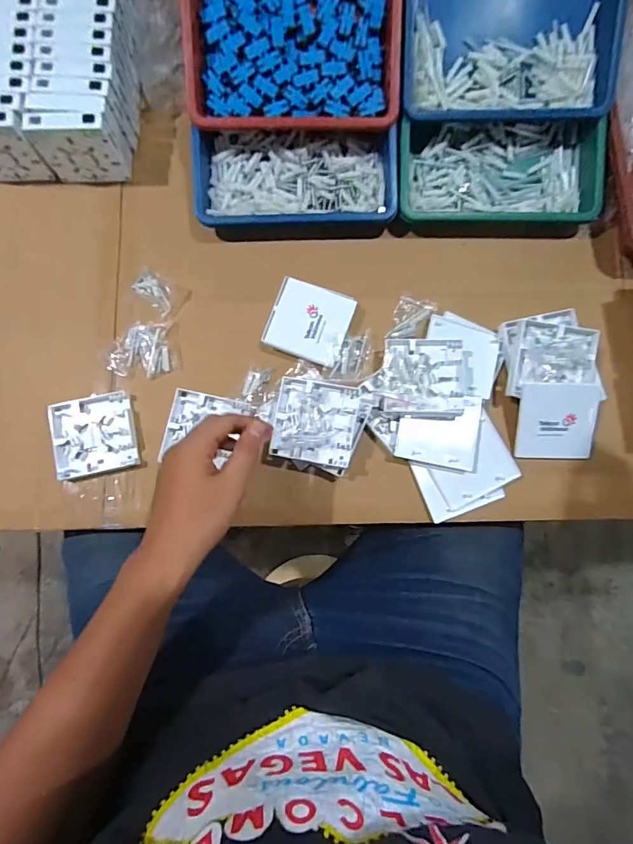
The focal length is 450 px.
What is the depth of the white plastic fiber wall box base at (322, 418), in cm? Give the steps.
Edge pixels: (272, 411), (362, 432)
Real size ≈ 10.0 cm
Apparent size = √((362 − 272)² + (432 − 411)²) = 92 px
Depth = focal length × real size ÷ apparent size = 450 × 10.0 ÷ 92 = 48.9 cm
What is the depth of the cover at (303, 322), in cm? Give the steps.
Edge pixels: (272, 309), (346, 336)
Real size ≈ 9.2 cm
Apparent size = √((346 − 272)² + (336 − 309)²) = 79 px
Depth = focal length × real size ÷ apparent size = 450 × 9.2 ÷ 79 = 52.4 cm
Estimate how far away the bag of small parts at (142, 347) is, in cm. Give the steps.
Edge pixels: (108, 357), (177, 357)
Real size ≈ 8.2 cm
Apparent size = 177 − 108 = 69 px
Depth = focal length × real size ÷ apparent size = 450 × 8.2 ÷ 69 = 53.5 cm
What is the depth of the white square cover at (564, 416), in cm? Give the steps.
Edge pixels: (517, 420), (597, 420)
Real size ≈ 8.9 cm
Apparent size = 597 − 517 = 80 px
Depth = focal length × real size ÷ apparent size = 450 × 8.9 ÷ 80 = 50.1 cm
